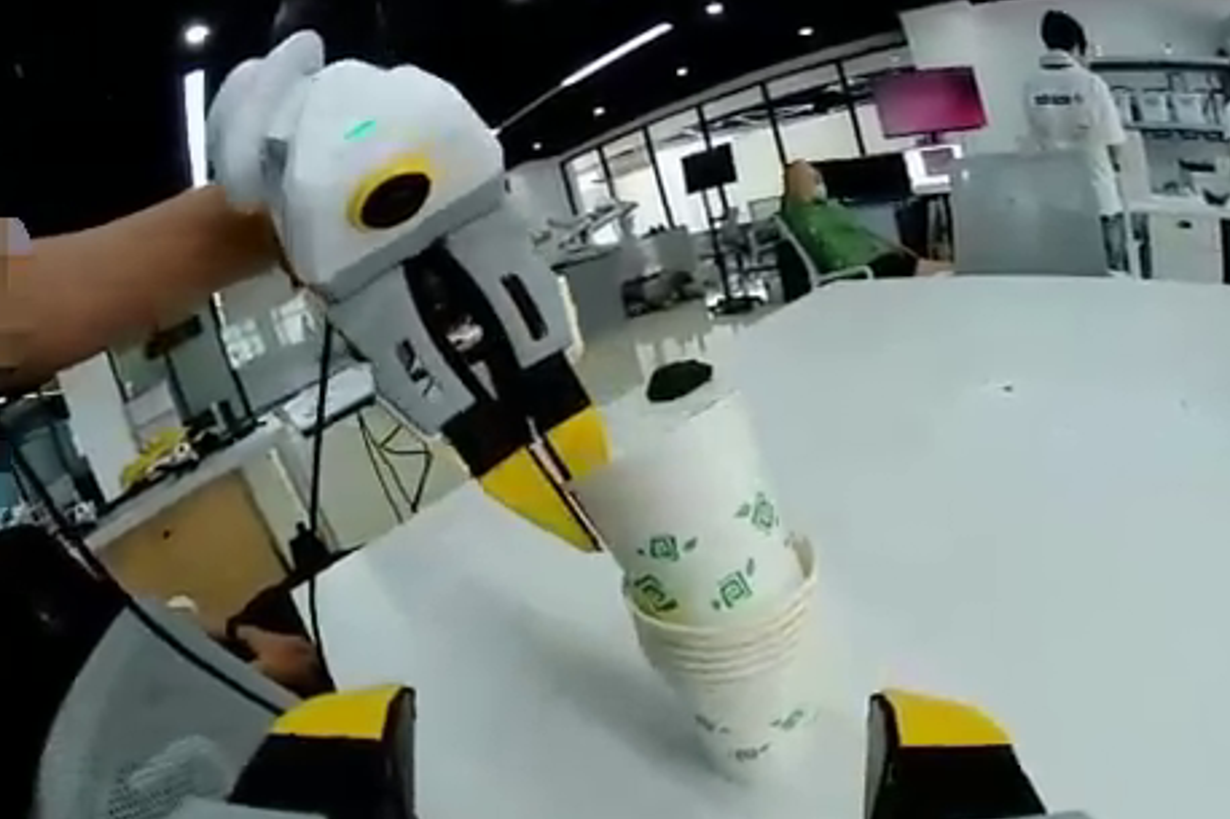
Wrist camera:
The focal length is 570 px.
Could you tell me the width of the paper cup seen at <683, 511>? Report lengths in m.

Approximately 0.057 meters.

